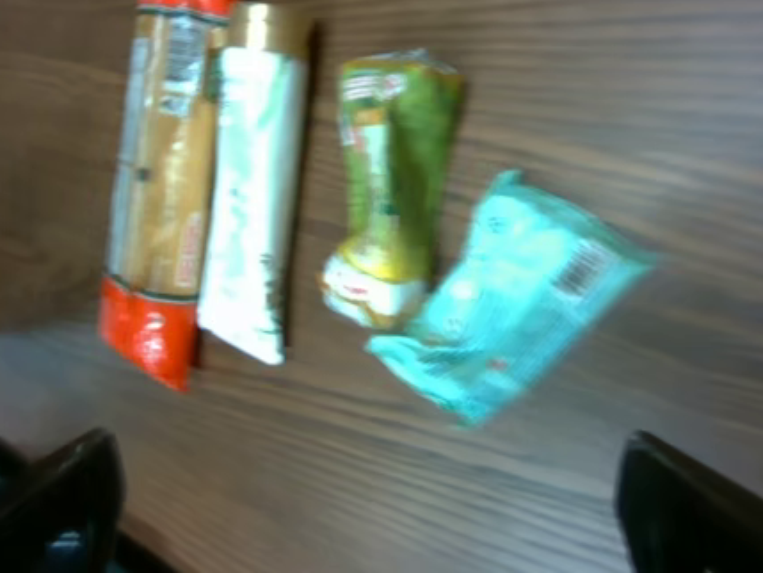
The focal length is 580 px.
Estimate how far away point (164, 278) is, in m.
0.38
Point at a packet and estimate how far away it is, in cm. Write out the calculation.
Position in the image: (401, 89)
Opposite edges: (377, 328), (404, 52)
Apparent size = √((404 - 377)² + (328 - 52)²) = 277 px
Physical size ≈ 13.7 cm
Distance from the camera = focal length · physical size / apparent size = 580 · 13.7 / 277 = 28.7 cm
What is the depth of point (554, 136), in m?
0.29
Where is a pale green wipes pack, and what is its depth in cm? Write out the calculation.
Position in the image: (546, 269)
Opposite edges: (434, 400), (582, 211)
Apparent size = √((582 - 434)² + (400 - 211)²) = 240 px
Physical size ≈ 11.7 cm
Distance from the camera = focal length · physical size / apparent size = 580 · 11.7 / 240 = 28.3 cm
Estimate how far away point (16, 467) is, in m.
0.53
